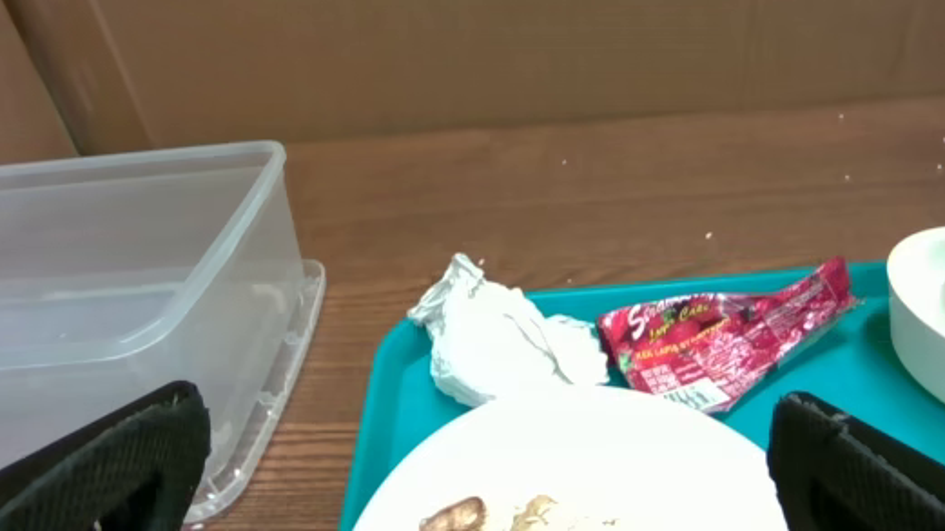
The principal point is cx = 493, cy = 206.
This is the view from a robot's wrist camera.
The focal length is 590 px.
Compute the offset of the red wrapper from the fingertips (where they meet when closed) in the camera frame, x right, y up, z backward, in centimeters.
(10.7, -3.8, -20.7)
